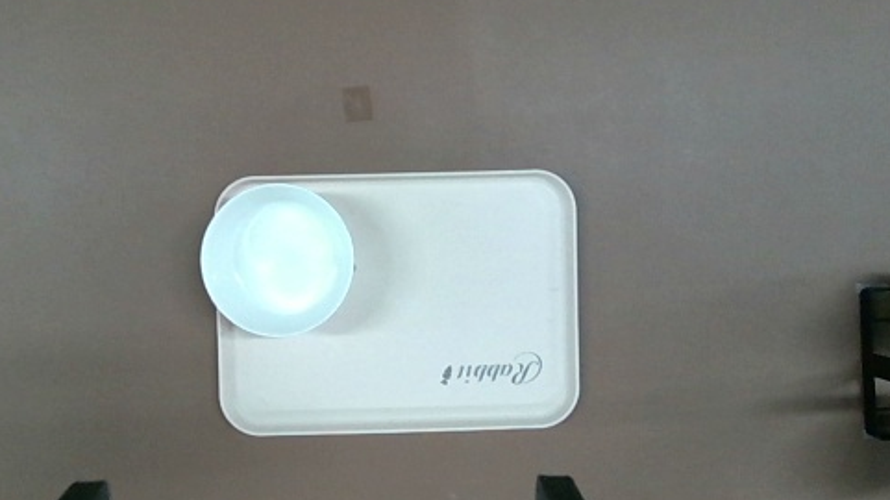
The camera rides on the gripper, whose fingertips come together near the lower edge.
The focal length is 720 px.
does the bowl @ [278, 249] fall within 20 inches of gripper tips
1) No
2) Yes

2

